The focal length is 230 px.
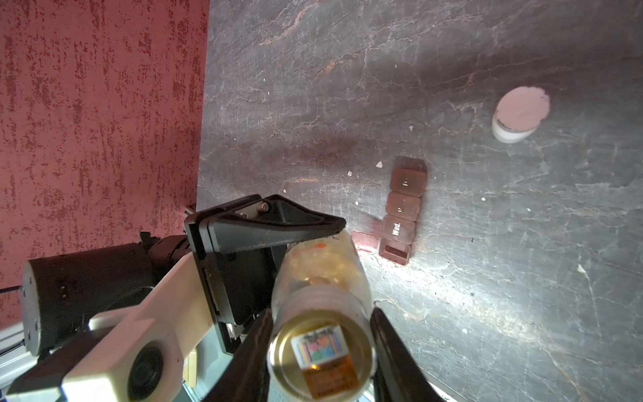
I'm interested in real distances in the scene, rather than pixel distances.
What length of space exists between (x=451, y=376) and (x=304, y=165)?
345 mm

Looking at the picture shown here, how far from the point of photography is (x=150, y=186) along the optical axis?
0.601 metres

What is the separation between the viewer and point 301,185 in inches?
16.03

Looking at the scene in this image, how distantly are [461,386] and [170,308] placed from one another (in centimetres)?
33.8

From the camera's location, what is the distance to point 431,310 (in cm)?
29.0

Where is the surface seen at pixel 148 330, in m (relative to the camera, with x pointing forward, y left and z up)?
(0.097, 0.073, -0.055)

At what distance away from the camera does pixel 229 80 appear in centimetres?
51.6

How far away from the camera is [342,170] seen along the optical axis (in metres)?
0.356

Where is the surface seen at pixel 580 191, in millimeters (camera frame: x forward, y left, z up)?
(207, -242, 3)

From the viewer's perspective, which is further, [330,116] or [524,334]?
[330,116]

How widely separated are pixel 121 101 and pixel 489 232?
2.395 ft

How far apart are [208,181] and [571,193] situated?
655mm

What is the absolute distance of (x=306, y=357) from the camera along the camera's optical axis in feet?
0.253

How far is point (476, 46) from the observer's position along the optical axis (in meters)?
0.246

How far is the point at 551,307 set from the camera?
0.733ft

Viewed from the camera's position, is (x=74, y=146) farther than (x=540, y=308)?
Yes

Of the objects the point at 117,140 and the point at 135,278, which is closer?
the point at 135,278

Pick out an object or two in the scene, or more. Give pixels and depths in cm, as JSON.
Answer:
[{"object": "uncapped bottle", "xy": [323, 268], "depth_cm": 10.1}]
